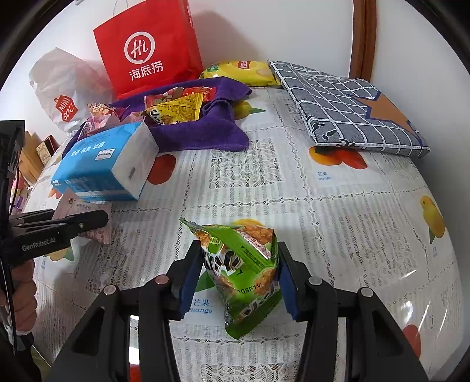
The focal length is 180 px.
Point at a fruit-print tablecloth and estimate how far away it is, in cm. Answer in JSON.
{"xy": [338, 212], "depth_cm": 15.3}
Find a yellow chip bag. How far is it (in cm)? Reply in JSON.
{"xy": [241, 70], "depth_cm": 33.2}
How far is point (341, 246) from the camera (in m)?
0.133
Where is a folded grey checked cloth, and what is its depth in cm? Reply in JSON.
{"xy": [347, 109], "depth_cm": 23.6}
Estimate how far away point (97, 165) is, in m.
0.142
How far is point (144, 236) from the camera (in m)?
0.155
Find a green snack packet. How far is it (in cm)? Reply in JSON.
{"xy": [245, 273], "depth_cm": 8.6}
